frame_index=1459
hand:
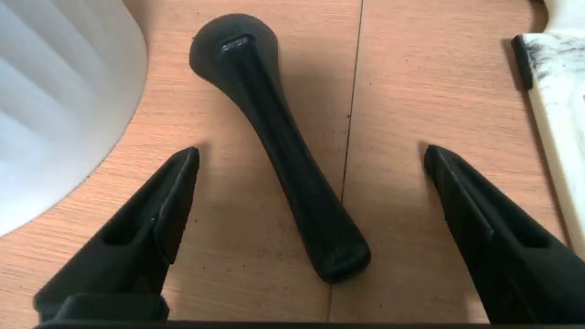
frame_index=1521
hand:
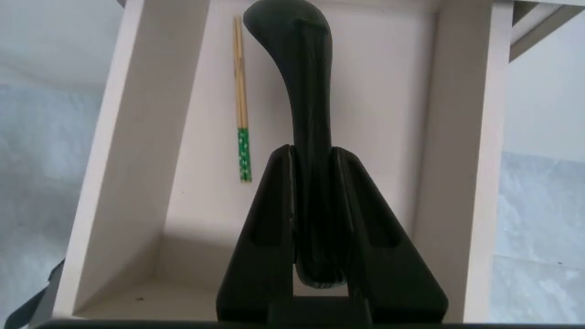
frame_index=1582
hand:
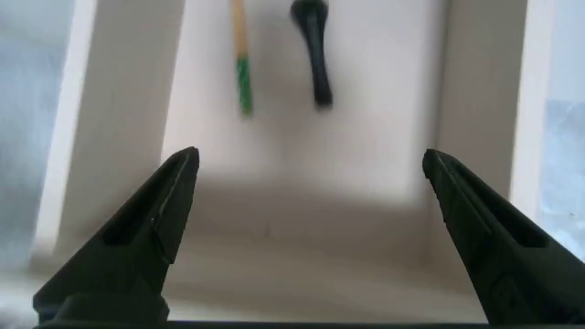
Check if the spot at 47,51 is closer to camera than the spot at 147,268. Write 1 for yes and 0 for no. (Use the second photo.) 0
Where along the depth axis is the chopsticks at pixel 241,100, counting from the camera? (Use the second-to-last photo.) About 42.1 centimeters
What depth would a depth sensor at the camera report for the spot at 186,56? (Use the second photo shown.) About 39.3 centimeters
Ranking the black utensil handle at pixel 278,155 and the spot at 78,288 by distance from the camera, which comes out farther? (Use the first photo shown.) The black utensil handle at pixel 278,155
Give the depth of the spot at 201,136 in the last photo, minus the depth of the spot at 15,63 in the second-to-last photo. -15.6 centimeters
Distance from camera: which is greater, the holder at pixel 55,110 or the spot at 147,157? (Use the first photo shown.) The spot at 147,157
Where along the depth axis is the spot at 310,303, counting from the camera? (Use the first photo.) About 12.4 centimeters
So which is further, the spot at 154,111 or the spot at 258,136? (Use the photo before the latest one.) The spot at 258,136
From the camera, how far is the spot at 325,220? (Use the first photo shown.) About 12.3 centimeters
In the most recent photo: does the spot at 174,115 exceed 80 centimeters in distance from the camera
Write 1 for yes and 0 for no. 0
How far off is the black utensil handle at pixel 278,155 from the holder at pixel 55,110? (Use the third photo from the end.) About 9.0 centimeters
